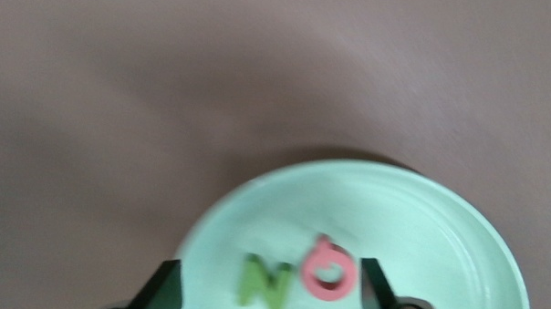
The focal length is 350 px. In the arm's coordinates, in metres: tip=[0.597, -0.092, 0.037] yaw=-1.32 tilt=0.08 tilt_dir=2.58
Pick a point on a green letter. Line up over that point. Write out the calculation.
Green letter: at (256, 280)
Where the gripper would land: (279, 230)
Offset right in the picture ≈ -0.014 m
Offset up in the picture ≈ -0.030 m
Picture right, in the arm's axes = (cos(yaw), sin(yaw)) = (cos(-1.32), sin(-1.32)) = (0.248, -0.969)
Picture up, in the arm's axes = (-sin(yaw), cos(yaw)) = (0.969, 0.248)
Move = offset right × picture right + offset up × picture up = -0.014 × (0.248, -0.969) + (-0.030) × (0.969, 0.248) = (-0.033, 0.006) m
Target = tip + move = (0.597, -0.092) + (-0.033, 0.006) = (0.564, -0.086) m
Distance to move = √((-0.033)² + 0.006²) = 0.034 m
Lined up to begin with (within 0.02 m)? 0.034 ≥ 0.02, so no
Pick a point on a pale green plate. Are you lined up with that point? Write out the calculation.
Pale green plate: at (441, 253)
Where the gripper would land: (279, 230)
Offset right in the picture ≈ 0.092 m
Offset up in the picture ≈ -0.011 m
Picture right, in the arm's axes = (cos(yaw), sin(yaw)) = (cos(-1.32), sin(-1.32)) = (0.248, -0.969)
Picture up, in the arm's axes = (-sin(yaw), cos(yaw)) = (0.969, 0.248)
Move = offset right × picture right + offset up × picture up = 0.092 × (0.248, -0.969) + (-0.011) × (0.969, 0.248) = (0.012, -0.092) m
Target = tip + move = (0.597, -0.092) + (0.012, -0.092) = (0.609, -0.184) m
Distance to move = √(0.012² + (-0.092)²) = 0.093 m
Lined up (within 0.02 m)? 0.093 ≥ 0.02, so no
